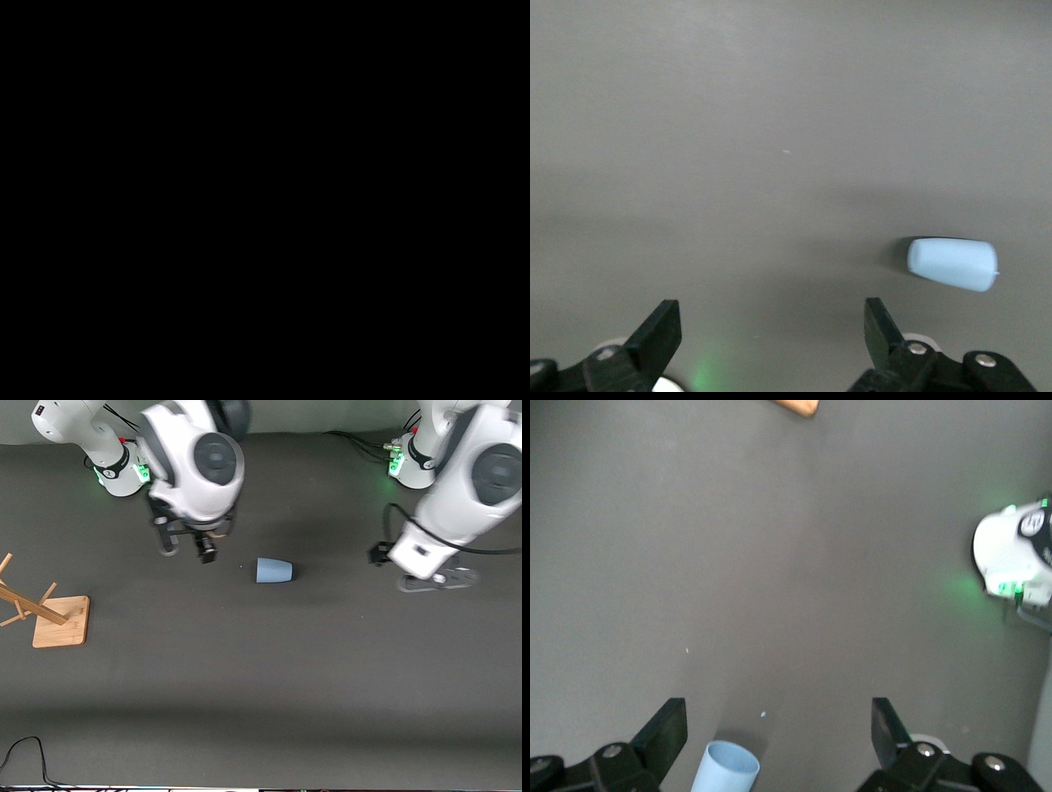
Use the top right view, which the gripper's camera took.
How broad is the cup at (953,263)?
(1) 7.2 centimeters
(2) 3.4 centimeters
(1) 7.2 centimeters
